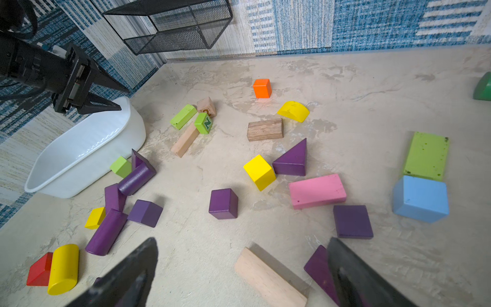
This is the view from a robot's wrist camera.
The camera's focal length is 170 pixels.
Q1. How far does the hand have to reach forward to get level with the pink bar at (314, 192)? Reply in plain English.
A1. Around 10.4 centimetres forward.

Q2. For the long purple bar at (101, 242), what's the left/right correction for the gripper? Reply in plain English.
A2. I'd say 21.6 centimetres left.

Q3. In this wrist-cam shot, is the purple cube at (224, 200) on the left or the right side of the fingers? Reply in plain English.
A3. I'm going with left.

